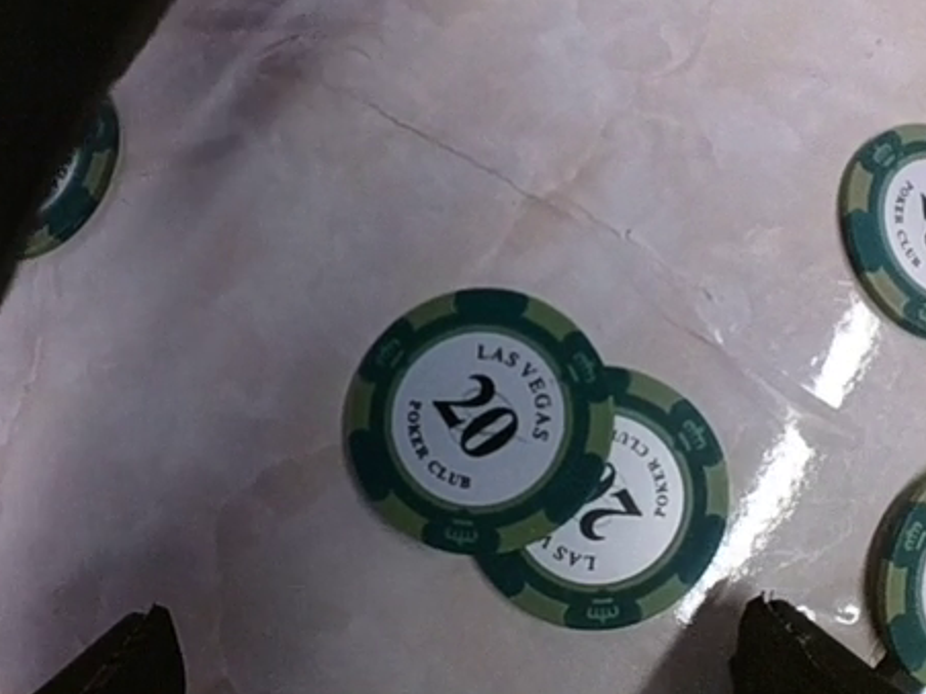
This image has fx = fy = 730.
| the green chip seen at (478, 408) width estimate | 41 mm |
